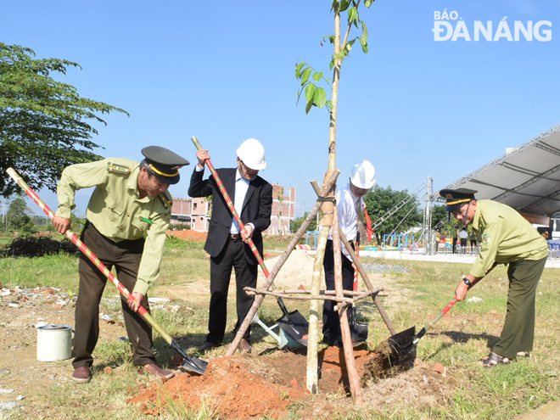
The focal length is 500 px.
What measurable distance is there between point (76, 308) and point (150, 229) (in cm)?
85

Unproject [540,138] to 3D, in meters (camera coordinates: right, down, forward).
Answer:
(10.59, -2.90, 20.23)

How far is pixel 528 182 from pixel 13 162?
2330cm

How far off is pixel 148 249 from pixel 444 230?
1707 inches

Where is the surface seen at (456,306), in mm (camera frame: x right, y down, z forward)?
(2617, 1438, 7387)

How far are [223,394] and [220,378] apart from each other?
0.15m

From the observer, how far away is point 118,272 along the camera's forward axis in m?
4.03

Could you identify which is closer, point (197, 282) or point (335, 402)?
point (335, 402)

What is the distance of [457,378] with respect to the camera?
390 cm

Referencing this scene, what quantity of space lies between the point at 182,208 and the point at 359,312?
62531 mm

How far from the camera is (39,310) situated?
19.2 ft

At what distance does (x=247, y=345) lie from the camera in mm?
4707

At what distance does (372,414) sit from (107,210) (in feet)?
7.78

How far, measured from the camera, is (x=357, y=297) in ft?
12.0

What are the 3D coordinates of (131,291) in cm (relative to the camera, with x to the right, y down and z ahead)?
(-118, 65, 395)

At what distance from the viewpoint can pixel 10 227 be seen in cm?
3366

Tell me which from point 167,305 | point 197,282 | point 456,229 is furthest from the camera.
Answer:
point 456,229

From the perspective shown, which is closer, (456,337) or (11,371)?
(11,371)

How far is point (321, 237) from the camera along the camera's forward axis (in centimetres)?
376

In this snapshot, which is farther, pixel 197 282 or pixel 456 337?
pixel 197 282

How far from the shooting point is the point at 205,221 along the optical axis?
60.3 m

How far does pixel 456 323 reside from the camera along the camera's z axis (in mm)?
6395

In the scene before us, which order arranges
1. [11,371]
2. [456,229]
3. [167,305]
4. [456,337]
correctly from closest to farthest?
[11,371], [456,337], [167,305], [456,229]
